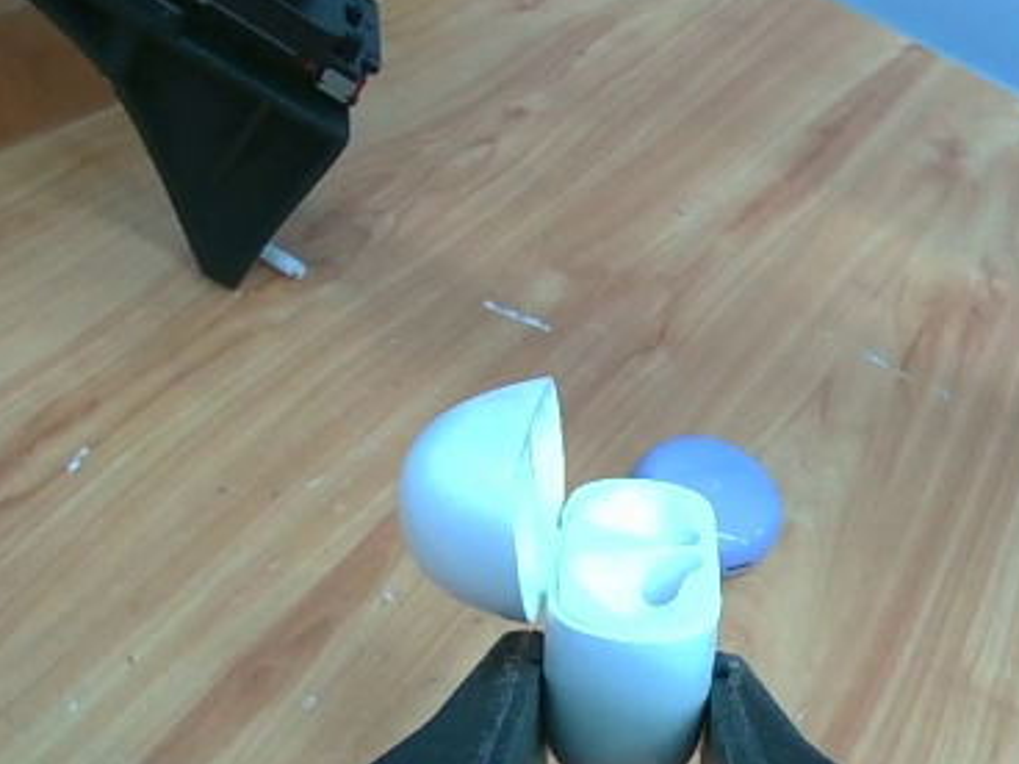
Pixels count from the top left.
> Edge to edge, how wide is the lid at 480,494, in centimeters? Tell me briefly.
The lid at 480,494 is roughly 2.0 centimeters across.
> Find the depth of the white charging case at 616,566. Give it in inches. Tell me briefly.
Along the camera's viewing axis, the white charging case at 616,566 is 5.0 inches out.
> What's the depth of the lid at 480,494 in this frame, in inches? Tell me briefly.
Looking through the camera, the lid at 480,494 is about 4.6 inches away.
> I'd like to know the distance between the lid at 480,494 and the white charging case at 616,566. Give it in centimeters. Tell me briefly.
Between the lid at 480,494 and the white charging case at 616,566, the distance is 1.9 centimeters.
